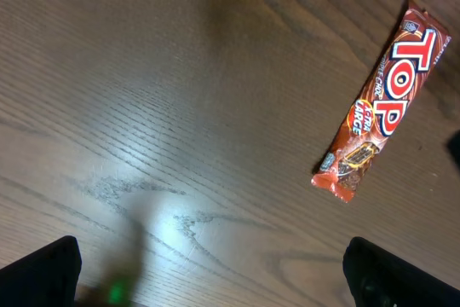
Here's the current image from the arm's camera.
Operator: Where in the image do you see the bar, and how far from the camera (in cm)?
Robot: (380,102), 24 centimeters
